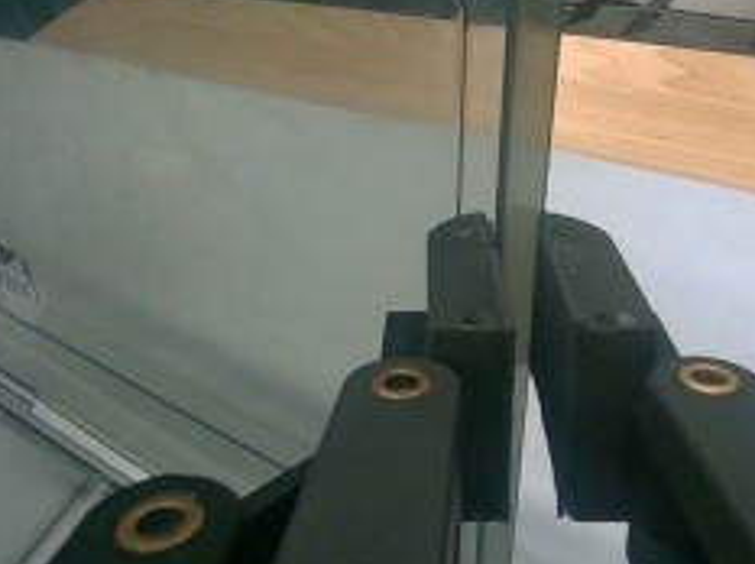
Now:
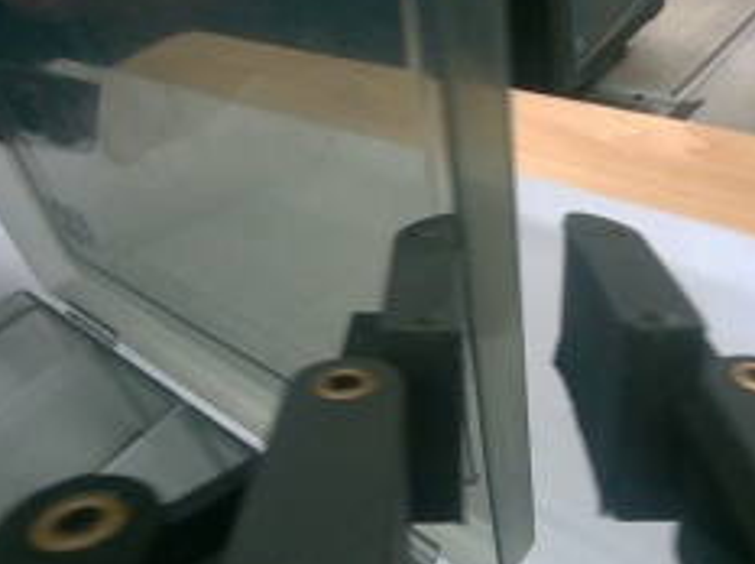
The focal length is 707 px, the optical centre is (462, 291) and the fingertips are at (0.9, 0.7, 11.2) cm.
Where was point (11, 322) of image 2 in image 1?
out of view
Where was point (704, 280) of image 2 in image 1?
[683, 252]
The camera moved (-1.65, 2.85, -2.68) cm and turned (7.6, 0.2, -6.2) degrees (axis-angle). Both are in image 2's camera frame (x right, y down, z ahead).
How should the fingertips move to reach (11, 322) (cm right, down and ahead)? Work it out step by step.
In image 1: out of view, so can't triangulate
Estimated depth ≈ 23.6 cm
Right of the camera ≈ -15.2 cm
Down from the camera ≈ 1.1 cm
Offset = (right, down, depth) - fingertips = (-15.2, 1.1, 23.6) - (0.9, 0.7, 11.2) = (-16.1, 0.4, 12.4) cm
Between the fingers? no
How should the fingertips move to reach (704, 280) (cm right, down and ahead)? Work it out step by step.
In image 1: (683, 252)
Lens distortion: small
Without the rotation = (683, 252) rotated by (-7.6, -0.2, 6.2) degrees = (679, 370)
Disparity in y = 370 - 280 = 90 px
Pixels from centre = 370 - 291 = 79 px
Depth = (focal length * move down - pixels from centre * move ahead) / disparity = (707 * 2.85 - 79 * (-2.68)) / 90 = (2014.95 - (-211.72)) / 90 = 2226.67 / 90 = 24.7 cm
Right of the camera = (x - centre x) * depth / focal length = (704 - 462) * 24.7 / 707 = 8.5 cm
Down from the camera = (y - centre y) * depth / focal length = (280 - 291) * 24.7 / 707 = -0.4 cm
Offset = (right, down, depth) - fingertips = (8.5, -0.4, 24.7) - (0.9, 0.7, 11.2) = (7.6, -1.1, 13.5) cm
Between the fingers? no
